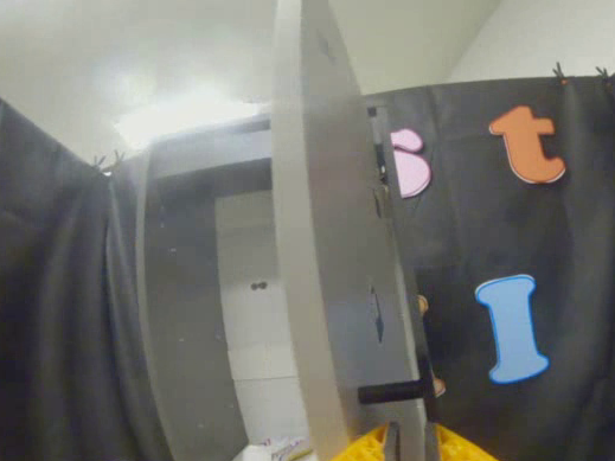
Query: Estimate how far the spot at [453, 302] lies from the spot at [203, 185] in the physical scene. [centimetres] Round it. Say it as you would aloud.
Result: sixty-nine centimetres
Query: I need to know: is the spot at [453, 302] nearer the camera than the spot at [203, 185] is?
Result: no
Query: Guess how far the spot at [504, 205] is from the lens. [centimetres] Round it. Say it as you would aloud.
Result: ninety-five centimetres
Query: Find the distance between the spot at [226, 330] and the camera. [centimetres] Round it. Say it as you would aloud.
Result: seventy-eight centimetres
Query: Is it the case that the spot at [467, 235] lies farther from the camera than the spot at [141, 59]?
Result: no
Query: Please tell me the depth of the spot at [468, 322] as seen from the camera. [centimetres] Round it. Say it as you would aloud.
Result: ninety-one centimetres
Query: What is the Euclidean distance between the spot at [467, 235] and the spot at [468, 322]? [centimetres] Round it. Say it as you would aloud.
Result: twenty-seven centimetres
